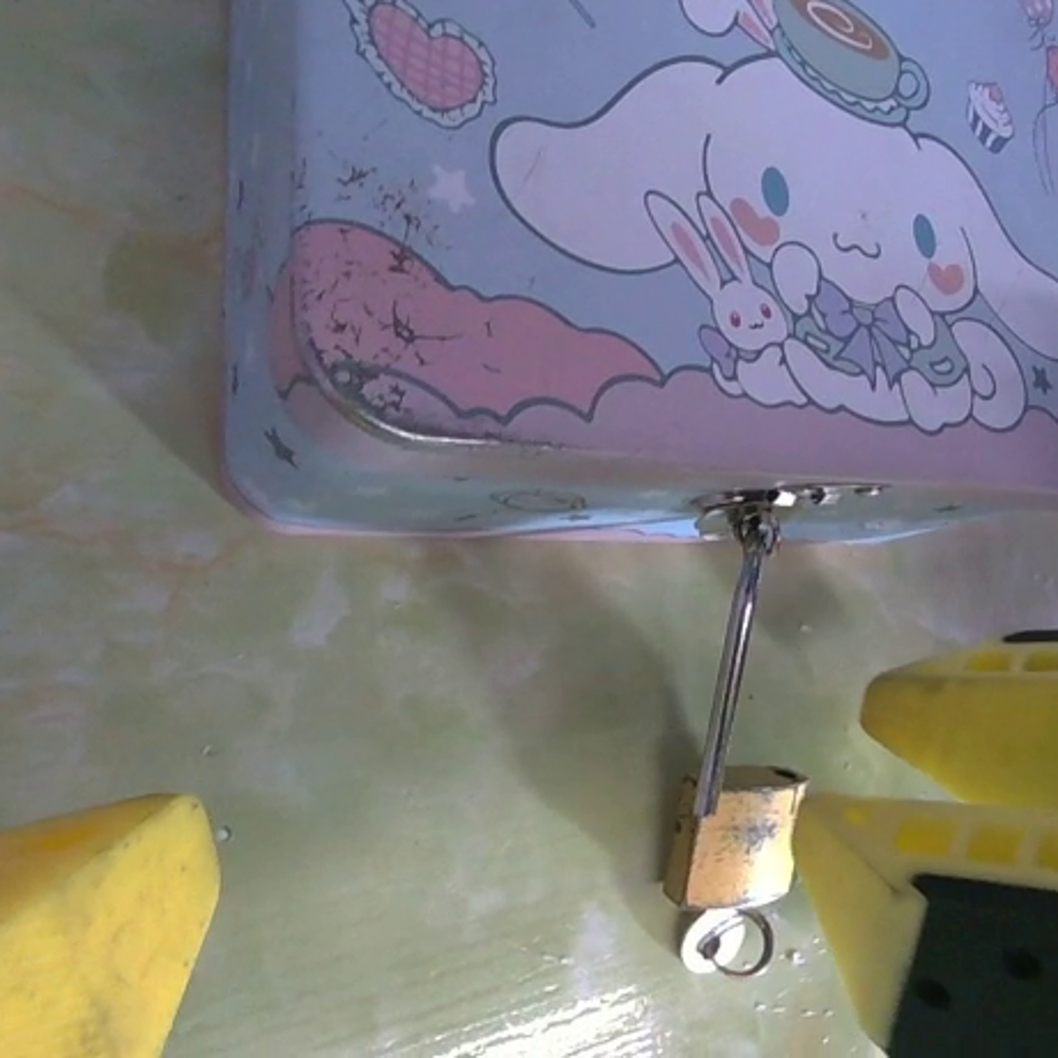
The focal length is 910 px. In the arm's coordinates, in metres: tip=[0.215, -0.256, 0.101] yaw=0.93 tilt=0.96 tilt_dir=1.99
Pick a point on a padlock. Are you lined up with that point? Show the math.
Padlock: at (730, 861)
Spot straight below the gripper: (392, 777)
Gap right in the image ≈ 0.068 m
Gap up in the image ≈ -0.016 m
Image right, in the arm's axes = (cos(yaw), sin(yaw)) = (cos(0.93), sin(0.93)) = (0.598, 0.802)
Image up, in the arm's axes = (-sin(yaw), cos(yaw)) = (-0.802, 0.598)
Move = gap right × image right + gap up × image up = 0.068 × (0.598, 0.802) + (-0.016) × (-0.802, 0.598) = (0.053, 0.045) m
Goal = tip + move = (0.215, -0.256) + (0.053, 0.045) = (0.268, -0.211) m
Length of the move = √(0.053² + 0.045²) = 0.070 m
Lined up (within 0.02 m)? 0.070 ≥ 0.02, so no
